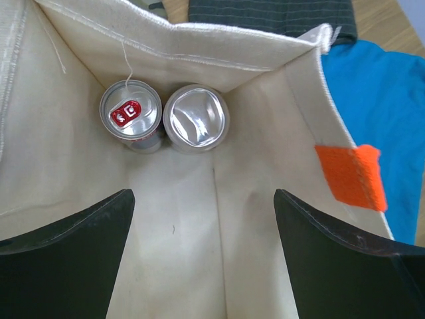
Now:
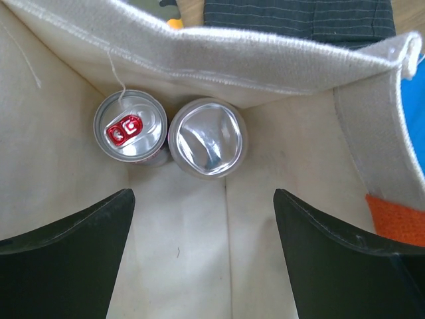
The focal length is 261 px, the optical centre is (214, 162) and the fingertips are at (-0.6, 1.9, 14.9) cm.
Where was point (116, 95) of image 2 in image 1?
[118, 84]
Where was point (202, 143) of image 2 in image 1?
[192, 121]
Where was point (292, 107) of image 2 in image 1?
[260, 86]
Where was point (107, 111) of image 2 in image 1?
[111, 98]
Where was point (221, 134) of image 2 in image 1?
[206, 113]
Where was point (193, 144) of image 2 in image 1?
[184, 122]
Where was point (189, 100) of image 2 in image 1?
[179, 87]
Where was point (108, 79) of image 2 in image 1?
[112, 70]
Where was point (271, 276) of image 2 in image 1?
[256, 242]
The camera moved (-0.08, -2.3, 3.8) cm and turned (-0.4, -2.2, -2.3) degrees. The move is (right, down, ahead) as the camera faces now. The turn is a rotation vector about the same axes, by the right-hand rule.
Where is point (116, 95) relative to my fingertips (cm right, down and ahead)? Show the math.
Match in image 1: (118, 84)
Lens distortion: small
With the camera's turn undone = (118, 84) rotated by (0.4, 2.2, 2.3) degrees = (132, 79)
Shift in x = 132 - 116 = 16 px
Pixels from centre = 132 - 214 = -82 px
Depth = (focal length · move right - pixels from centre · move ahead) / shift = (261 · (-0.08) - (-82) · 3.8) / 16 = (-20.88 - (-311.6)) / 16 = 290.72 / 16 = 18.2 cm
Right of the camera = (x - centre x) · depth / focal length = (116 - 214) · 18.2 / 261 = -6.8 cm
Down from the camera = (y - centre y) · depth / focal length = (95 - 162) · 18.2 / 261 = -4.7 cm
Offset = (right, down, depth) - fingertips = (-6.8, -4.7, 18.2) - (-0.6, 1.9, 14.9) = (-6.2, -6.6, 3.3) cm
If I closed now, would that point be between the fingertips? no
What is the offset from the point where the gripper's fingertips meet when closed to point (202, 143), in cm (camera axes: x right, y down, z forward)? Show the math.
Match in image 1: (192, 121)
Lens distortion: small
With the camera's turn undone = (192, 121) rotated by (0.4, 2.2, 2.3) degrees = (204, 119)
Shift in y = 119 - 143 = -24 px
Pixels from centre = 119 - 162 = -43 px
Depth = (focal length · move down - pixels from centre · move ahead) / shift = (261 · (-2.3) - (-43) · 3.8) / (-24) = (-600.3 - (-163.4)) / (-24) = -436.9 / (-24) = 18.2 cm
Right of the camera = (x - centre x) · depth / focal length = (202 - 214) · 18.2 / 261 = -0.8 cm
Down from the camera = (y - centre y) · depth / focal length = (143 - 162) · 18.2 / 261 = -1.3 cm
Offset = (right, down, depth) - fingertips = (-0.8, -1.3, 18.2) - (-0.6, 1.9, 14.9) = (-0.2, -3.2, 3.3) cm
If I closed now, would that point be between the fingertips? no
